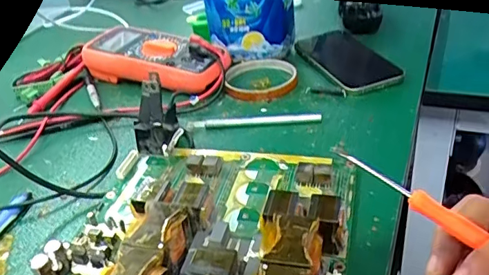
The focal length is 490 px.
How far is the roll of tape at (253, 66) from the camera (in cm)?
54.4
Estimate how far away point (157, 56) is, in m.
0.552
